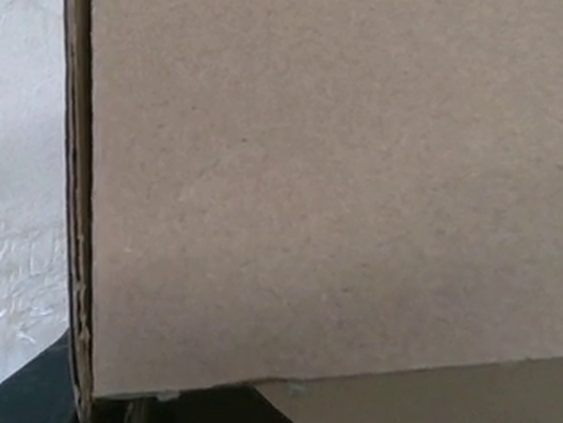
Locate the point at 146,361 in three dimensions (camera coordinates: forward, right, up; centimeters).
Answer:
(7.2, -1.4, -1.6)

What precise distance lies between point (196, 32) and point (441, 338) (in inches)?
1.76

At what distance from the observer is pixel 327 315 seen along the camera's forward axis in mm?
73

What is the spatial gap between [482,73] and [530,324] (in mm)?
28

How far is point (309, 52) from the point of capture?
3.26 inches

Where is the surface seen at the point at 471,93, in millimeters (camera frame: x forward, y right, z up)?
(82, 21, 13)

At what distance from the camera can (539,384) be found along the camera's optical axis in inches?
8.90

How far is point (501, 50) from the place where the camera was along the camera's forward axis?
0.084 m

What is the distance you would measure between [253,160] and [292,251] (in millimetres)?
11

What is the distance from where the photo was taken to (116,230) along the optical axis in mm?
76

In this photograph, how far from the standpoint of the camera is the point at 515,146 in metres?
0.080

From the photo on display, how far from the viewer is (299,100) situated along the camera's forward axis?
0.081 meters

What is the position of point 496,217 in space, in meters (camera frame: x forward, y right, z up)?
(0.077, 0.022, -0.001)

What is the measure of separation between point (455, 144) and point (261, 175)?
2.2cm

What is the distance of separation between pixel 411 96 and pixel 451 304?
0.024 meters

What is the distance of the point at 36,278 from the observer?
0.807 ft

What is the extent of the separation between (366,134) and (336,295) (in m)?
0.019

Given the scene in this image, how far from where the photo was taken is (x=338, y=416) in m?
0.222
